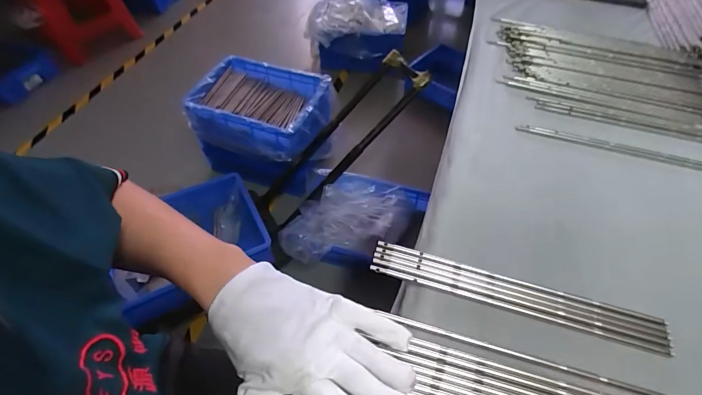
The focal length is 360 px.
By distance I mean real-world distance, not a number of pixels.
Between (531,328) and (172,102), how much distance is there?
1.752m

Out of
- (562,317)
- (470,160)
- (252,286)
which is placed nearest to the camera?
(252,286)

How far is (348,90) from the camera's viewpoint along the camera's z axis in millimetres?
1717

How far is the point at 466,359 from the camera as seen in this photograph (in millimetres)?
292

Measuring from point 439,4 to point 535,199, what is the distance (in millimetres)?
2107

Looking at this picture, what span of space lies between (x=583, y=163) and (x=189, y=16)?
206.7cm

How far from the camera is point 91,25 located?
5.211 ft

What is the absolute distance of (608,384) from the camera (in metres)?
0.282

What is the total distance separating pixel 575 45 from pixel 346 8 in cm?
126.3

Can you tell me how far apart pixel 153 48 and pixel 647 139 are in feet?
6.203

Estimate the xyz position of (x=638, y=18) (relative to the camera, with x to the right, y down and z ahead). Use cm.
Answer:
(48.3, -30.0, 61.3)

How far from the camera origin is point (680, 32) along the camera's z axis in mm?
570

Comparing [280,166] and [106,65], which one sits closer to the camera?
[280,166]

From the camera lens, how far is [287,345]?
260 millimetres

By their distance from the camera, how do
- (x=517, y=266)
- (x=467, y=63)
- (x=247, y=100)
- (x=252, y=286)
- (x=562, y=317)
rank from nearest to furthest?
1. (x=252, y=286)
2. (x=562, y=317)
3. (x=517, y=266)
4. (x=467, y=63)
5. (x=247, y=100)

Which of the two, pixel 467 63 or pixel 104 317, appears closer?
pixel 104 317

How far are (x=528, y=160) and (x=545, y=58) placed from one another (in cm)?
19.8

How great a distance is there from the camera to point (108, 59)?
1.583m

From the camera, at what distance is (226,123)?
1.134 meters

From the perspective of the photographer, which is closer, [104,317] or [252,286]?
[104,317]

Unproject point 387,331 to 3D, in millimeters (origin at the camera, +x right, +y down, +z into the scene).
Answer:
(29, 107, 291)

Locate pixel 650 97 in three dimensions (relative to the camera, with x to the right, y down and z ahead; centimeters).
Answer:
(39.7, -13.2, 48.4)

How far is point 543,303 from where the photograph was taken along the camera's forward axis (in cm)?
32.0
